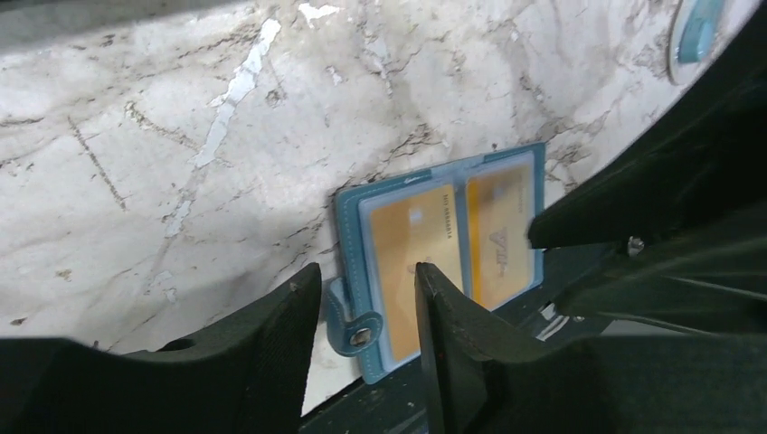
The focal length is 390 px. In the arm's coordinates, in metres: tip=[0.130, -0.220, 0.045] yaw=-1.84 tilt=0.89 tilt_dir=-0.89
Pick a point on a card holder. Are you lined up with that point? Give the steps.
Card holder: at (446, 214)
Where the gripper would land if lowered vertically: (320, 248)
Error right in the picture ~ 0.070 m
Error up in the picture ~ 0.010 m
Picture right, in the arm's axes = (cos(yaw), sin(yaw)) = (cos(-1.84), sin(-1.84)) = (-0.266, -0.964)
Picture up, in the arm's axes = (-sin(yaw), cos(yaw)) = (0.964, -0.266)
Move = error right * picture right + error up * picture up = 0.070 * (-0.266, -0.964) + 0.010 * (0.964, -0.266) = (-0.009, -0.070) m
Goal = tip + move = (0.130, -0.220) + (-0.009, -0.070) = (0.121, -0.290) m
Distance to move = sqrt((-0.009)**2 + (-0.070)**2) = 0.071 m
Lined up (within 0.02 m)? 0.071 >= 0.02, so no
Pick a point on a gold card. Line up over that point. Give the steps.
Gold card: at (499, 198)
Where the gripper would land if lowered vertically: (320, 248)
Error right in the picture ~ 0.115 m
Error up in the picture ~ 0.016 m
Picture right, in the arm's axes = (cos(yaw), sin(yaw)) = (cos(-1.84), sin(-1.84)) = (-0.266, -0.964)
Picture up, in the arm's axes = (-sin(yaw), cos(yaw)) = (0.964, -0.266)
Move = error right * picture right + error up * picture up = 0.115 * (-0.266, -0.964) + 0.016 * (0.964, -0.266) = (-0.015, -0.115) m
Goal = tip + move = (0.130, -0.220) + (-0.015, -0.115) = (0.115, -0.335) m
Distance to move = sqrt((-0.015)**2 + (-0.115)**2) = 0.116 m
Lined up before the move (within 0.02 m)? 0.116 >= 0.02, so no
